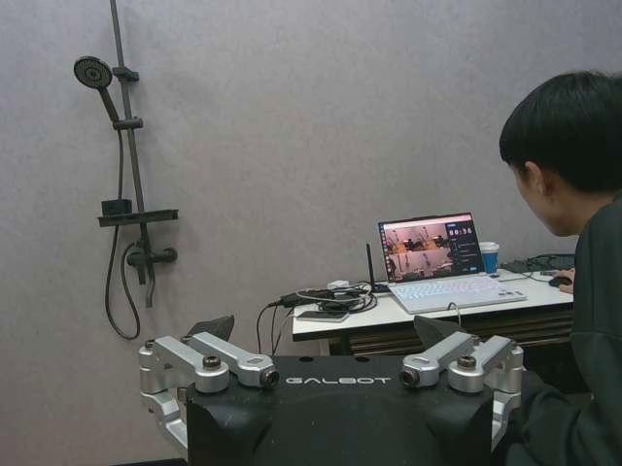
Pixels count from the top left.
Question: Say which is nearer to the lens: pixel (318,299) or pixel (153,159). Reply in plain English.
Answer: Pixel (318,299) is closer to the camera.

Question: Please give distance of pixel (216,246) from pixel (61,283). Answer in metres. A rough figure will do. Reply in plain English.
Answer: Approximately 0.7 meters.

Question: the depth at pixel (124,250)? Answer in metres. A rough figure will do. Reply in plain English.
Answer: I'd estimate 1.6 meters.

